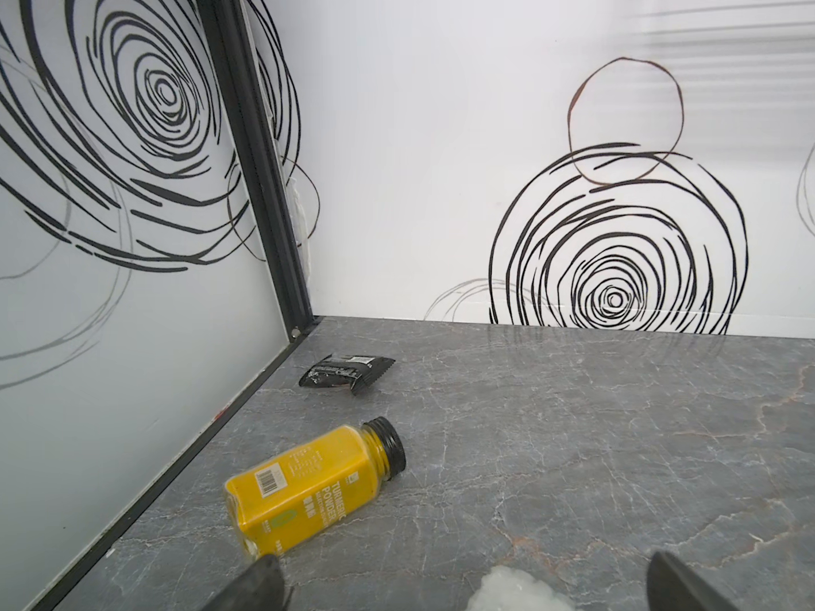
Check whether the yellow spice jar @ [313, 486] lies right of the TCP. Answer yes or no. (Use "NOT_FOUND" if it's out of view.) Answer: No.
